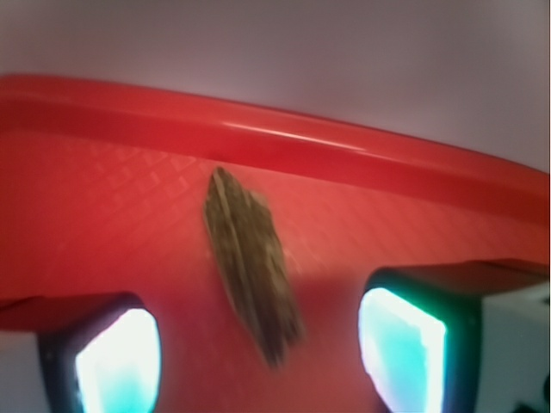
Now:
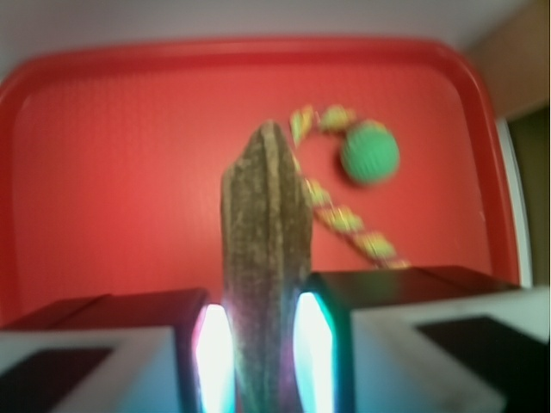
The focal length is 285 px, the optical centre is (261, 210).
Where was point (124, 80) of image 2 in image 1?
[143, 161]
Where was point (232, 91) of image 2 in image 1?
[334, 231]
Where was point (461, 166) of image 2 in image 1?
out of view
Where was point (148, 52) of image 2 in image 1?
[200, 123]
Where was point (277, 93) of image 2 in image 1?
[416, 253]
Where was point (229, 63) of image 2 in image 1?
[342, 176]
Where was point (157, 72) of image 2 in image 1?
[207, 162]
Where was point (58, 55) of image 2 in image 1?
[45, 88]
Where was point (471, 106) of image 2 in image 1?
out of view
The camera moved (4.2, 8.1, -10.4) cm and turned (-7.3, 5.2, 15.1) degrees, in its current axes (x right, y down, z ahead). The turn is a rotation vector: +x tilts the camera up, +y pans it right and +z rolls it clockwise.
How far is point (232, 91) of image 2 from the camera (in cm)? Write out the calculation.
Match in image 1: (334, 231)
Lens distortion: small
With the camera's turn undone = (334, 231) rotated by (7.3, -5.2, -15.1) degrees = (306, 179)
Disparity in y = 179 - 91 = 88 px
Pixels from centre = 179 - 210 = -31 px
Depth = (focal length * move down - pixels from centre * move ahead) / disparity = (285 * 8.1 - (-31) * (-10.4)) / 88 = (2308.5 - 322.4) / 88 = 1986.1 / 88 = 22.6 cm
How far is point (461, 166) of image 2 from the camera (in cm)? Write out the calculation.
Match in image 1: out of view, so can't triangulate
Depth ~ 24.2 cm
